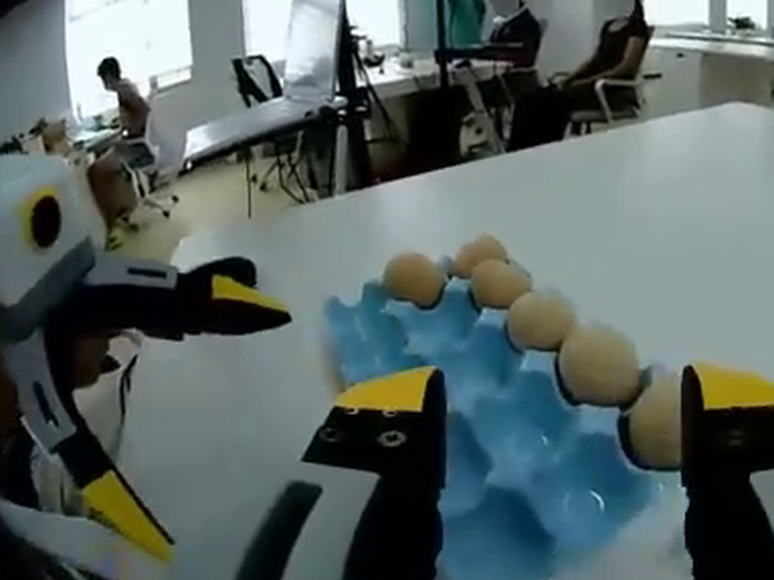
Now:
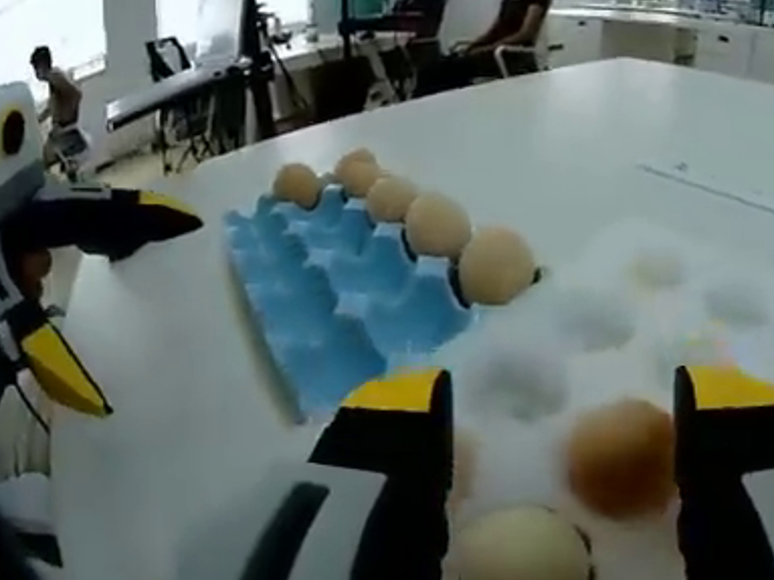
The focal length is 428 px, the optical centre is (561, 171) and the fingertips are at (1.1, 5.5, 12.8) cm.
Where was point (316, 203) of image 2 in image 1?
[435, 303]
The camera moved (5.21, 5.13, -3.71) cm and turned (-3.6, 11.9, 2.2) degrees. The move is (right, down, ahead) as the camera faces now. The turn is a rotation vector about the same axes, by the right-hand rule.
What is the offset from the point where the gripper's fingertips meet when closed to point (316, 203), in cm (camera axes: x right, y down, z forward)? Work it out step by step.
In image 1: (435, 303)
Lens distortion: large, but it has little effect on this depth
Without the rotation = (435, 303) rotated by (3.6, -11.9, -2.2) degrees = (339, 291)
Parallax in y = 291 − 203 = 88 px
Pixels from centre = 291 − 171 = 120 px
Depth = (focal length × move down − pixels from centre × move ahead) ÷ parallax = (428 × 5.13 − 120 × (-3.71)) ÷ 88 = (2195.64 − (-445.2)) ÷ 88 = 2640.84 ÷ 88 = 30.0 cm
Right of the camera ≈ -19.6 cm
Down from the camera ≈ 2.5 cm
From the fingertips = (right, down, depth) − fingertips = (-19.6, 2.5, 30.0) − (1.1, 5.5, 12.8) = (-20.7, -3.0, 17.2) cm
If I closed now, would that point be between the fingertips? no
